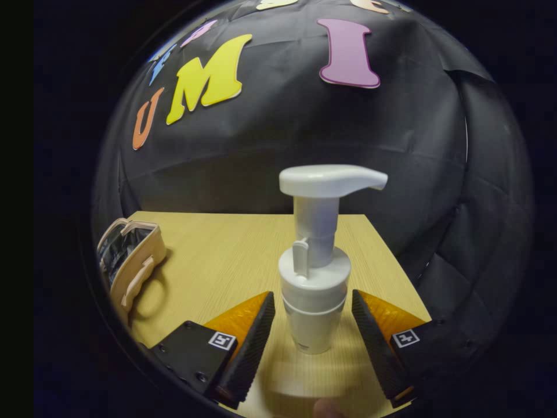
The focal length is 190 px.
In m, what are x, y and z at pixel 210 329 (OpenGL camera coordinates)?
(-0.039, -0.069, -0.075)

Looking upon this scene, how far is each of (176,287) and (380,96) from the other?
28.76 inches

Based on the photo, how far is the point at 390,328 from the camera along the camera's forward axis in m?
0.07

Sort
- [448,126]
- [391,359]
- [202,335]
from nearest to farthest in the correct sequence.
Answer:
[391,359], [202,335], [448,126]

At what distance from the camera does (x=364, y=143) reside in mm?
493

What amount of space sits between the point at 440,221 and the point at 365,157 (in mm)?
425

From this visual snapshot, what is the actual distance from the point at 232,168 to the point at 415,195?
0.61 m

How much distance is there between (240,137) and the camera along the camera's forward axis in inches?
21.49

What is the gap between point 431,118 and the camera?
1.334 ft

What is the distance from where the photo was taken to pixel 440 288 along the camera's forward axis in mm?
518

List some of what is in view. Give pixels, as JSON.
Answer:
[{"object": "white pump bottle", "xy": [315, 273]}]

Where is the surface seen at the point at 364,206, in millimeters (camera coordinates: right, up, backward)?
(272, 14, -567)

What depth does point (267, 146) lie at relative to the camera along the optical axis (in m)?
0.55

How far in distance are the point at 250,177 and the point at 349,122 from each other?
35.7 centimetres

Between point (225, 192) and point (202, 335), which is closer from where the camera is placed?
point (202, 335)

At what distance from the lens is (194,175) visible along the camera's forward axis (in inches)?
24.62

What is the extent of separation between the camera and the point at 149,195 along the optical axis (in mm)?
691

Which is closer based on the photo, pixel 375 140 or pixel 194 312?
pixel 194 312
